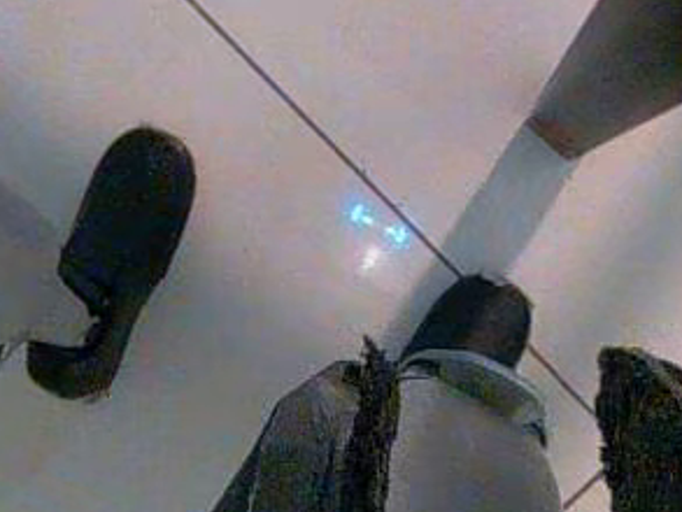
Estimate depth: the spot at [464, 238]. I need it in meters. Return JSON.
Answer:
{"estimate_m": 0.618}
Which is further off, the spot at [617, 450] or the spot at [476, 222]? Return JSON.
Answer:
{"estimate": "spot at [476, 222]"}
distance from camera to the spot at [676, 224], in meters? Return JSON.
Answer:
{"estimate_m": 0.600}
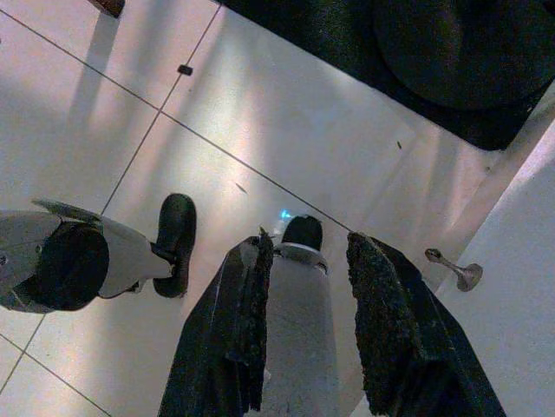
Estimate depth: the spot at [86, 188]. I need it in meters. Return JSON.
Answer:
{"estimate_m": 0.699}
distance from camera to the spot at [544, 257], in meters? Return JSON.
Answer:
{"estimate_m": 0.367}
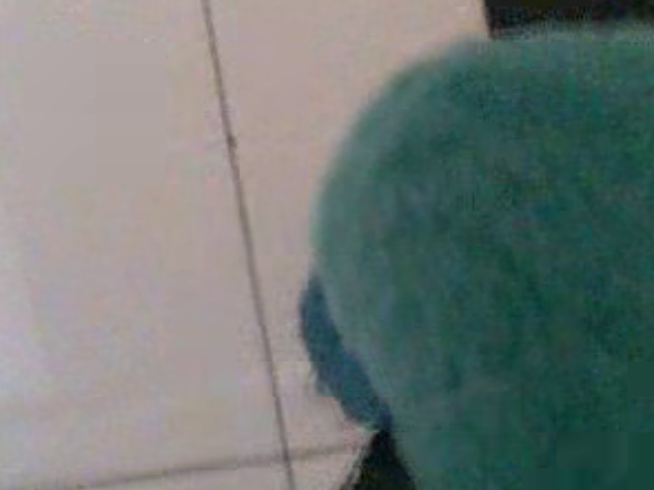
Estimate depth: the spot at [546, 138]. I need it in meters. Return JSON.
Answer:
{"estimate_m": 0.067}
distance from camera to the spot at [581, 300], in meters? Return JSON.
Answer:
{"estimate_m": 0.062}
